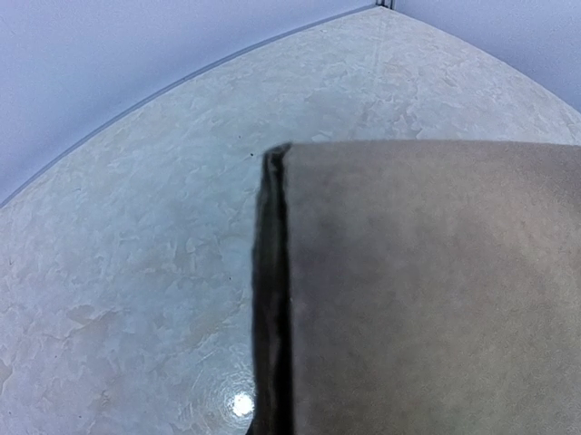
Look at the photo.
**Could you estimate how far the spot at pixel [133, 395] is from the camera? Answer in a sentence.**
The camera's distance to the spot at pixel [133, 395] comes out to 0.176 metres.

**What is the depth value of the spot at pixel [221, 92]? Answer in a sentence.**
Along the camera's viewing axis, the spot at pixel [221, 92] is 0.353 metres out.

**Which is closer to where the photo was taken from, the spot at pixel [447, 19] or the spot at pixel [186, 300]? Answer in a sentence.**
In the comparison between the spot at pixel [447, 19] and the spot at pixel [186, 300], the closer to the camera is the spot at pixel [186, 300].

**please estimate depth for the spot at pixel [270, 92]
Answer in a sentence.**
Seen from the camera, the spot at pixel [270, 92] lies at a depth of 0.348 metres.

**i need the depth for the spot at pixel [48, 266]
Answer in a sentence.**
In this image, the depth of the spot at pixel [48, 266] is roughly 0.230 metres.

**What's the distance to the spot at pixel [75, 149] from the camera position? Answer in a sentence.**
The spot at pixel [75, 149] has a depth from the camera of 0.313 metres.

